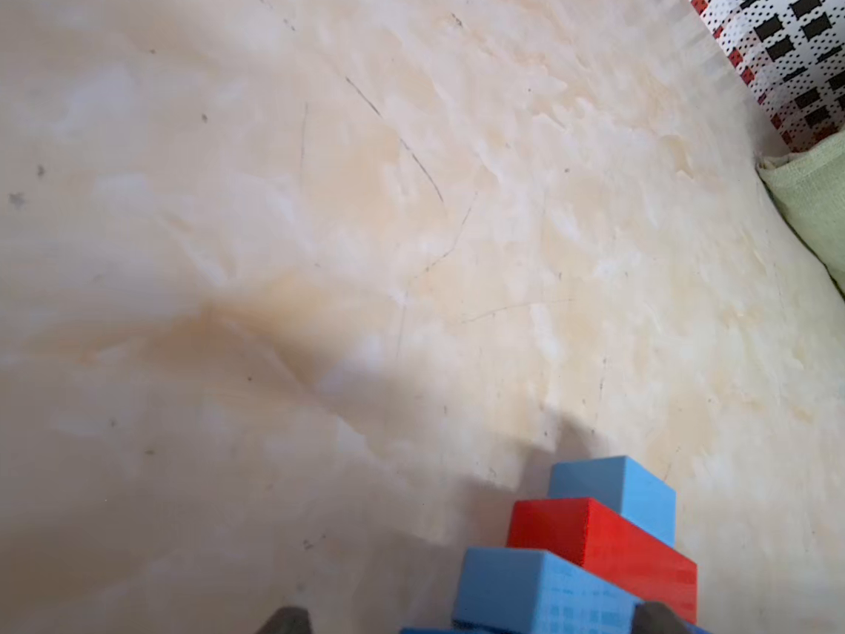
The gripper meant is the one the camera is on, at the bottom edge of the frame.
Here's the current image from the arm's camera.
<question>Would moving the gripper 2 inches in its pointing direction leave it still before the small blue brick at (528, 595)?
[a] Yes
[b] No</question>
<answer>b</answer>
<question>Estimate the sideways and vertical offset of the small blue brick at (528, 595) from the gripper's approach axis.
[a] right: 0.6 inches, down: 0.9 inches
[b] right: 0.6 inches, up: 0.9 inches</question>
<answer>a</answer>
